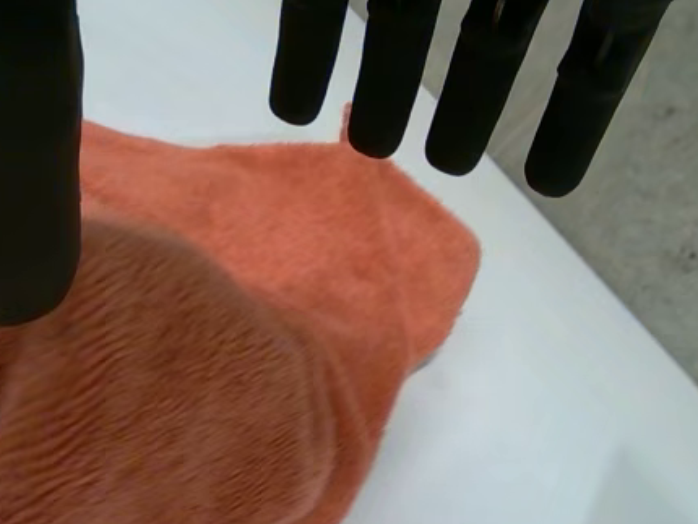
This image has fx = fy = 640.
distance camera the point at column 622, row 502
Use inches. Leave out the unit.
15.9
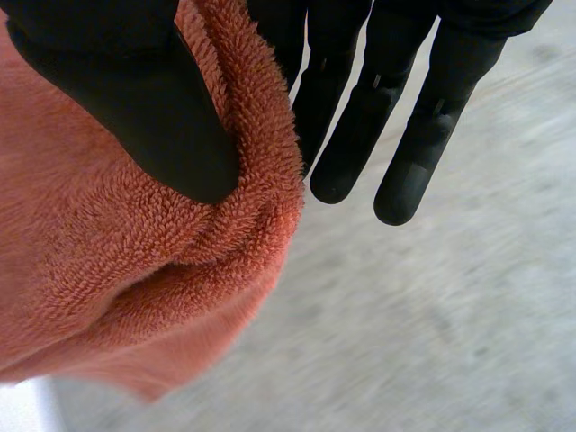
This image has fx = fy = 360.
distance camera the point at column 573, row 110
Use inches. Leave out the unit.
25.8
